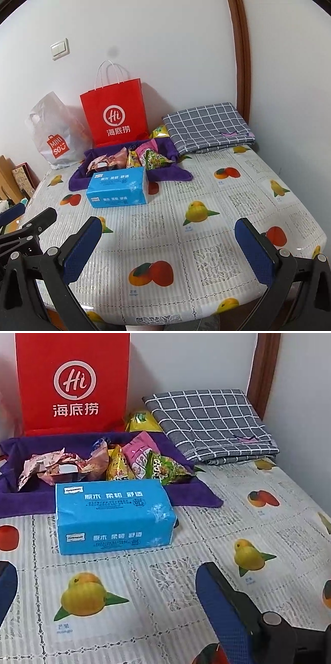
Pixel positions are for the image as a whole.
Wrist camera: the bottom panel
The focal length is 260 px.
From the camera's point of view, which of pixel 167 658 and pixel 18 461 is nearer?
pixel 167 658

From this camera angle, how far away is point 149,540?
1.165ft

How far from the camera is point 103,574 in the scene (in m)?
0.31

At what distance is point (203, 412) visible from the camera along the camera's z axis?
670 mm

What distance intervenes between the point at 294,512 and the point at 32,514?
19.38 inches

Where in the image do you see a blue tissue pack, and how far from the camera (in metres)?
[113, 516], 0.318 metres

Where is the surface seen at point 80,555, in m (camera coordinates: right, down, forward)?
(-0.111, 0.076, 0.329)

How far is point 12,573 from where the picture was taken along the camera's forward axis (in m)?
0.10

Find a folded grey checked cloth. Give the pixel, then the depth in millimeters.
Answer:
(209, 425), 655 millimeters

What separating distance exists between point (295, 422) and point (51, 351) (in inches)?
26.91

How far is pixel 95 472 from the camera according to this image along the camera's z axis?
16.55 inches

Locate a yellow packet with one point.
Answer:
[141,421]

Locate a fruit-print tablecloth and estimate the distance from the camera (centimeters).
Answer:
[103,625], 25.7 centimeters

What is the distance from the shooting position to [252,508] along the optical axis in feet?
1.58

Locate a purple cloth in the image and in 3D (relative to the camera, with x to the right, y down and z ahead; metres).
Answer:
[9,497], at (-0.229, -0.001, 0.338)

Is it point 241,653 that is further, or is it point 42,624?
point 42,624

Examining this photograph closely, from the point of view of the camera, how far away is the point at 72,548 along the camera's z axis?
12.51 inches

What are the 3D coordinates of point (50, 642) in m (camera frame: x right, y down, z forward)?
(-0.113, 0.154, 0.225)

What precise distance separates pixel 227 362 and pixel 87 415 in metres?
0.47

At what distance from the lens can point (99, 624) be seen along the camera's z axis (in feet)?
0.85

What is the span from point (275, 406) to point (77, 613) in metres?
0.80

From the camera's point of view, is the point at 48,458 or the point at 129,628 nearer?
the point at 129,628

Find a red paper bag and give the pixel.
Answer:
[73,374]
